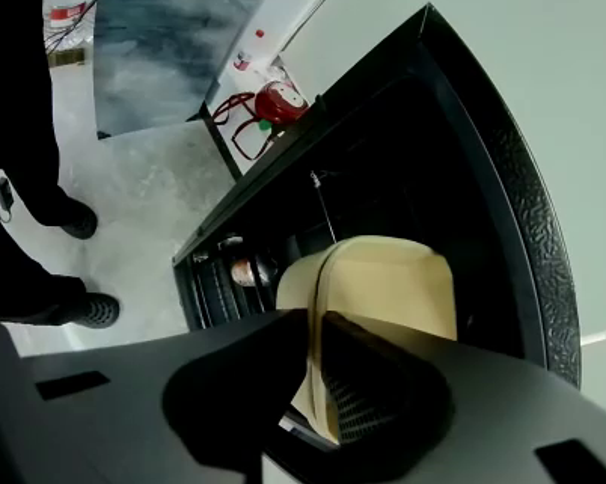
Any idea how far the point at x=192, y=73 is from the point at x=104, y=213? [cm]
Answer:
68.1
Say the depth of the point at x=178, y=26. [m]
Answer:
0.486
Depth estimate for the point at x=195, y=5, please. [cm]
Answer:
43.7
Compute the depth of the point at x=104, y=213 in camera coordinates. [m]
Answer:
0.765
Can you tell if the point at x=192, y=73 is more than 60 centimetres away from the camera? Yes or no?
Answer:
yes
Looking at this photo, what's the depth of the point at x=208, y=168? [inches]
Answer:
43.0
